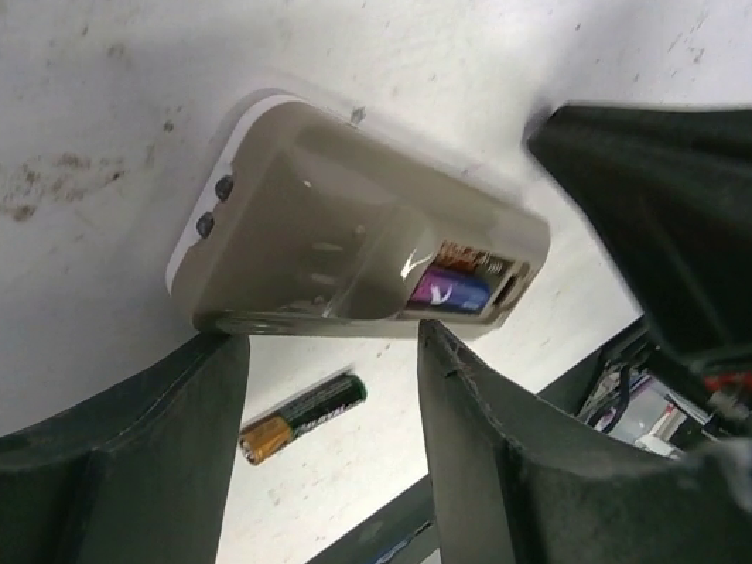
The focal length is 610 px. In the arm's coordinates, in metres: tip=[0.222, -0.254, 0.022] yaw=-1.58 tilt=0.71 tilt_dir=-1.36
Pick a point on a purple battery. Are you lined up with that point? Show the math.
Purple battery: pixel (448, 290)
Where the gripper would land if lowered vertically: (330, 328)
Error right in the image ≈ 0.035 m
Error up in the image ≈ -0.006 m, ignoring height (the point only appears above the landing spot because of the viewpoint)
Image right, in the arm's axes = (cos(yaw), sin(yaw)) = (cos(-1.58), sin(-1.58)) = (-0.009, -1.000)
Image up, in the arm's axes = (-sin(yaw), cos(yaw)) = (1.000, -0.009)
Move = error right · image right + error up · image up = 0.035 · (-0.009, -1.000) + (-0.006) · (1.000, -0.009) = (-0.006, -0.035) m
Target = tip + move = (0.222, -0.254) + (-0.006, -0.035) = (0.216, -0.289) m
Distance to move = √((-0.006)² + (-0.035)²) = 0.036 m
Lined up (within 0.02 m)? 0.036 ≥ 0.02, so no
